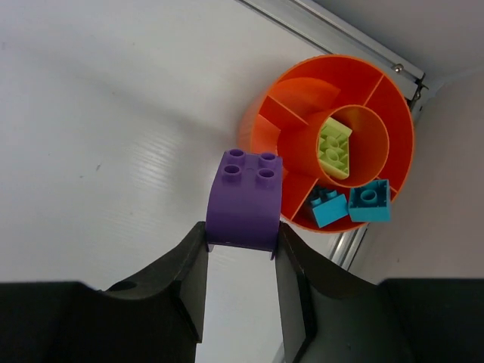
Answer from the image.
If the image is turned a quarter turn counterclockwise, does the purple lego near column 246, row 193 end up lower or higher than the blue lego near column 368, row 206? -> Lower.
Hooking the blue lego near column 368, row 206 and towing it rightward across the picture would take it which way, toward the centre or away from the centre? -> Away from the centre.
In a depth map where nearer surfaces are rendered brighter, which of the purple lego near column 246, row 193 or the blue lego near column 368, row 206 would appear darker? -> The blue lego.
